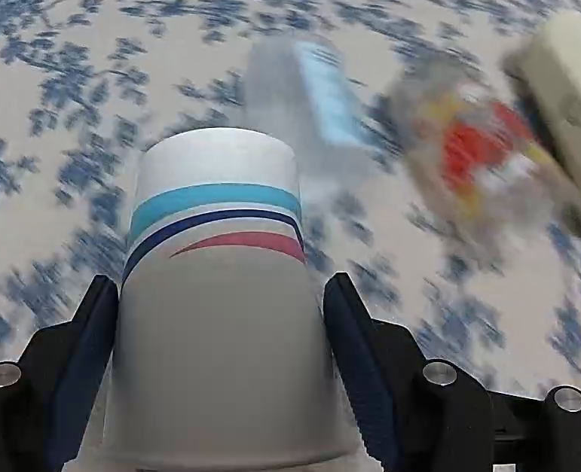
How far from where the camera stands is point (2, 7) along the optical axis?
26.5 cm

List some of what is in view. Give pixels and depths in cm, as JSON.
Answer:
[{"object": "white paper cup", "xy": [217, 304], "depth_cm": 10.1}, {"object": "floral tablecloth", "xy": [13, 18], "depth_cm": 26.2}]

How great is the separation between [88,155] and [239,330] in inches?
7.01

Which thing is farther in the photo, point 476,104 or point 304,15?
point 304,15

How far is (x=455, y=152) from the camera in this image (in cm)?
21.3

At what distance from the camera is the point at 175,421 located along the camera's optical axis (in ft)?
0.296

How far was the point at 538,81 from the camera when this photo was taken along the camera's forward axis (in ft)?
0.872

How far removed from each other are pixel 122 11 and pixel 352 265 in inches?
8.84

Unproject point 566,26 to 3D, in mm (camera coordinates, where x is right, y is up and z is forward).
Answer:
(189, 127, 244)

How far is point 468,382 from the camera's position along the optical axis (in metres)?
0.083

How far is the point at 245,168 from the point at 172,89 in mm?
163

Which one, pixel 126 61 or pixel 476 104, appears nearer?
pixel 476 104

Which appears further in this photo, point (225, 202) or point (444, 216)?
point (444, 216)

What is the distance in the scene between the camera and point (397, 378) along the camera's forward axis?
8.5cm

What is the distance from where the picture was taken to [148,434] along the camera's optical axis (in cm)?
9.1

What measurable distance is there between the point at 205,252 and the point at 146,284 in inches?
0.65

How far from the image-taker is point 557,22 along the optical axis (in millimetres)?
249

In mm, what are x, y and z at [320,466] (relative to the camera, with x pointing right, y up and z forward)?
(17, -106, 194)
